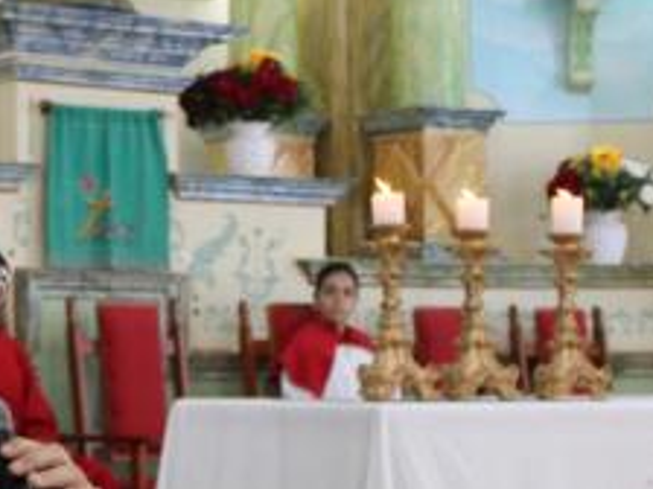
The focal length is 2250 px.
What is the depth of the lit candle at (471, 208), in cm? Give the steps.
Opposite edges: (469, 188), (469, 233)
True size ≈ 11.9 cm
Size in the image = 233 - 188 = 45 px
Depth = focal length · true size / size in the image = 2250 · 11.9 / 45 = 595.0 cm
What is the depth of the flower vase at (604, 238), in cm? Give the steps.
Opposite edges: (606, 211), (606, 265)
True size ≈ 27.8 cm
Size in the image = 265 - 211 = 54 px
Depth = focal length · true size / size in the image = 2250 · 27.8 / 54 = 1158.3 cm
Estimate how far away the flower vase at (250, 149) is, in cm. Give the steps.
Opposite edges: (250, 121), (250, 176)
True size ≈ 24.8 cm
Size in the image = 176 - 121 = 55 px
Depth = focal length · true size / size in the image = 2250 · 24.8 / 55 = 1014.5 cm
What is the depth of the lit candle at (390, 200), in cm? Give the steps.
Opposite edges: (380, 178), (380, 228)
True size ≈ 13.3 cm
Size in the image = 228 - 178 = 50 px
Depth = focal length · true size / size in the image = 2250 · 13.3 / 50 = 598.5 cm
